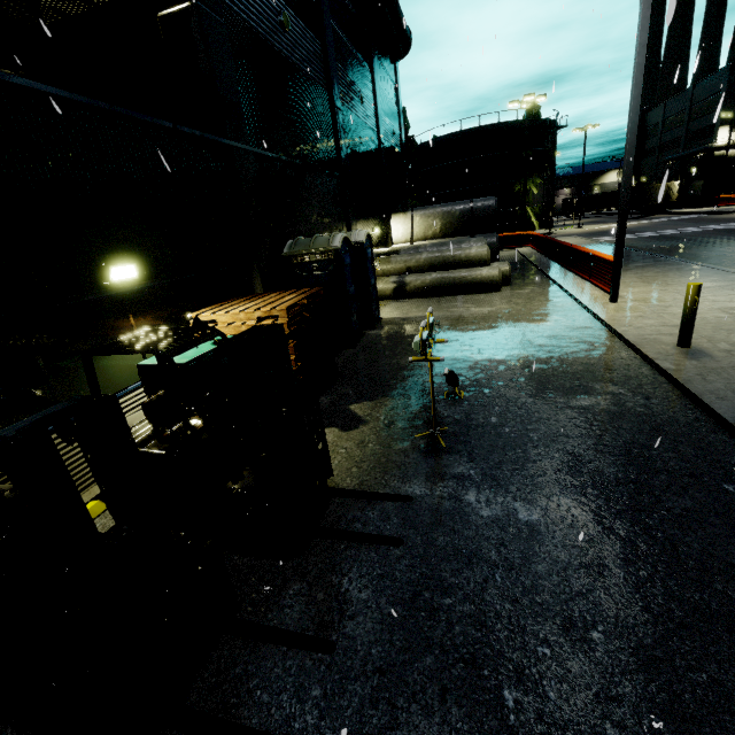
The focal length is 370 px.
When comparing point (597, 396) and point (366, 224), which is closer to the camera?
point (597, 396)

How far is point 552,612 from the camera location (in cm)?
289

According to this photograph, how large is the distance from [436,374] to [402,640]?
5277mm

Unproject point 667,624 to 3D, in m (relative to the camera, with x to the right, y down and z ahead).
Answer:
(2.22, 1.90, 2.71)

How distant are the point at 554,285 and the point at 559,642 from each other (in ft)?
46.5

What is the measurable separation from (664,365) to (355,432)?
5.45 meters

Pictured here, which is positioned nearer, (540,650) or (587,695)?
(587,695)

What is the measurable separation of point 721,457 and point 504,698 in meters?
3.88

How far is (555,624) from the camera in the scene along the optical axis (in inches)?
111

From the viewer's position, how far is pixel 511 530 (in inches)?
145

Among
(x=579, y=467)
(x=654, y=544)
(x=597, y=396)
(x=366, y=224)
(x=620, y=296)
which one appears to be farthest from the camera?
(x=366, y=224)

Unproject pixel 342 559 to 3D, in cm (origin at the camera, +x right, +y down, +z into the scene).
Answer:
(-24, 189, 361)

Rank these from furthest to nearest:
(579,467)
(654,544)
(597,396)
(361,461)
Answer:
(597,396) → (361,461) → (579,467) → (654,544)

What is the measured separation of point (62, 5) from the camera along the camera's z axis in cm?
736

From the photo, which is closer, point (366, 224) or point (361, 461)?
point (361, 461)

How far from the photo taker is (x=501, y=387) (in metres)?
6.69

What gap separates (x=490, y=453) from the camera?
16.1ft

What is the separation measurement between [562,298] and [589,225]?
39.8 metres

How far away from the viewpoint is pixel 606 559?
10.7 feet

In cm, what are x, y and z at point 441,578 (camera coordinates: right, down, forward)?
(66, 189, 329)

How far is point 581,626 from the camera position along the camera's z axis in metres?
2.78

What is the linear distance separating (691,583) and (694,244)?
25163mm

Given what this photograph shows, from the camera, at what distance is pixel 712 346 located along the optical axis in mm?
6852
